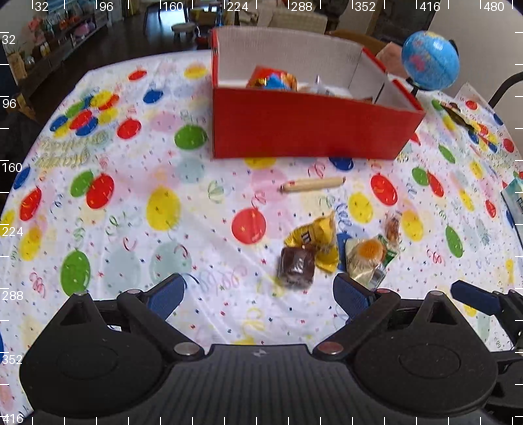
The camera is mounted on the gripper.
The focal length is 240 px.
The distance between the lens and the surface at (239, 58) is 35.7 cm.
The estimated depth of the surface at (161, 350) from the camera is 6.1 cm.
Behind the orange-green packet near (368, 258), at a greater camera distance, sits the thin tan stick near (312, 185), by 6.6 cm.
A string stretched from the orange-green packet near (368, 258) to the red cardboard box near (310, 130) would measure 15.7 cm.
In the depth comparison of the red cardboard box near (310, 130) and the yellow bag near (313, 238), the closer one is the yellow bag.
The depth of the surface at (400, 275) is 25.0 cm.
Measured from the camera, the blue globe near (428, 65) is 32.2 cm away.
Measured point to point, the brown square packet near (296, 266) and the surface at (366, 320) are 14.6 cm apart.
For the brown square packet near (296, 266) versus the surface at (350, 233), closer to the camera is the brown square packet near (296, 266).
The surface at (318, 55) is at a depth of 36.5 cm.
